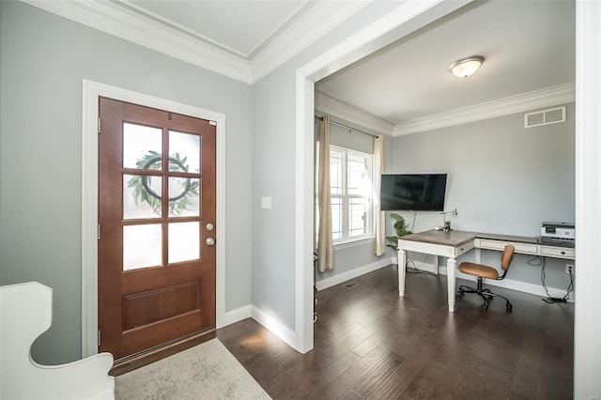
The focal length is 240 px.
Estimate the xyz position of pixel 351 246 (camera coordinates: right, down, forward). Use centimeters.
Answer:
(90, 81, 414)

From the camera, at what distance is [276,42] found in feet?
7.45

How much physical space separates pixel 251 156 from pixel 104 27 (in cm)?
158

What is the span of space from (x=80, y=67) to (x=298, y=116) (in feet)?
5.67

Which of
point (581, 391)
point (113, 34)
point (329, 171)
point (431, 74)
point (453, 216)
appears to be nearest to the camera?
point (581, 391)

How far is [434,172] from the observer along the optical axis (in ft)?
14.6

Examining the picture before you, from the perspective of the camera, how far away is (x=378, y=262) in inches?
185

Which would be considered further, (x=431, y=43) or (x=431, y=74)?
(x=431, y=74)

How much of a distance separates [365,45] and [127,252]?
2.52 meters

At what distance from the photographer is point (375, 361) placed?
2.01m

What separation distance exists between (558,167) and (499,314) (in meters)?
2.21

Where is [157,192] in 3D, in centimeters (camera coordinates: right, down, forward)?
(-131, -7, 217)

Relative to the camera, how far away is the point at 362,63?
8.59 ft

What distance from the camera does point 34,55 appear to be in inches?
65.4

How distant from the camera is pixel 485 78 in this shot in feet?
9.70

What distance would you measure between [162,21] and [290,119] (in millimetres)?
1342

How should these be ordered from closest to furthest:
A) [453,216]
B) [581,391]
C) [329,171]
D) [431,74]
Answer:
1. [581,391]
2. [431,74]
3. [329,171]
4. [453,216]

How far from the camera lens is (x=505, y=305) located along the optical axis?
3096 mm

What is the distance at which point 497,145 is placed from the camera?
379 centimetres

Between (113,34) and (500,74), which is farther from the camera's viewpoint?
(500,74)

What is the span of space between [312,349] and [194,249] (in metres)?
1.48

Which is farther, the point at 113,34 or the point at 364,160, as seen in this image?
the point at 364,160

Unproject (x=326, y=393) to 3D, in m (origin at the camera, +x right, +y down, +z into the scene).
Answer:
(0.18, 1.36, 1.66)
